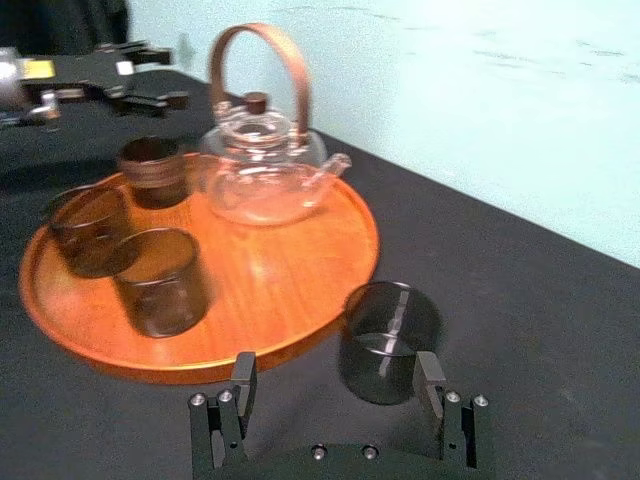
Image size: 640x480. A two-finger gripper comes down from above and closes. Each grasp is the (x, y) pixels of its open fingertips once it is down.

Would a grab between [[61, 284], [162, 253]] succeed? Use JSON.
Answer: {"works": false, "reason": "finger_hits_object"}

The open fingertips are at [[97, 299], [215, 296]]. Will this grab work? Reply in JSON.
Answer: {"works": true}

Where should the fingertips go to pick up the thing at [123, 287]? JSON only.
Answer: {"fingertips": [[102, 300], [216, 266]]}

